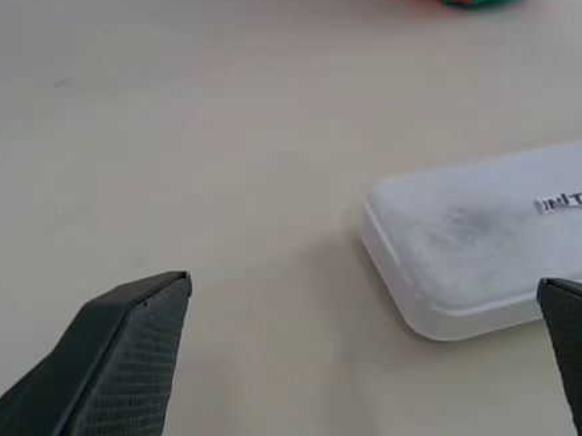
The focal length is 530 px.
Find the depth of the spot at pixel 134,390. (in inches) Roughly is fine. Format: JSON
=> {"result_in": 3}
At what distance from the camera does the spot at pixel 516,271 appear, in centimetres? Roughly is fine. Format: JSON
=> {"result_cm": 18}
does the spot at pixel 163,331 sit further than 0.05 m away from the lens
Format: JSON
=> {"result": true}
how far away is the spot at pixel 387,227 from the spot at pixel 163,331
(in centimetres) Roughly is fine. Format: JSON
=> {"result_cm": 13}
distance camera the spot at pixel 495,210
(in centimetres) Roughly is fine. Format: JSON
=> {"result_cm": 20}
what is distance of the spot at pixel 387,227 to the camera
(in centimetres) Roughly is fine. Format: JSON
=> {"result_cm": 20}
